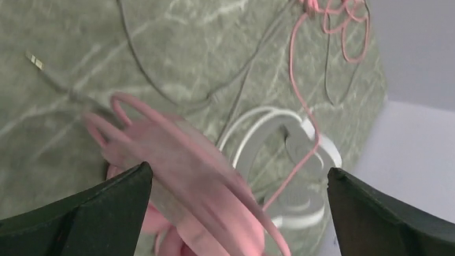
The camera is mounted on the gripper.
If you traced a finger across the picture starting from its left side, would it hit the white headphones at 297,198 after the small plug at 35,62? Yes.
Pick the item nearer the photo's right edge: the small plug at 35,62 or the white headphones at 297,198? The white headphones.
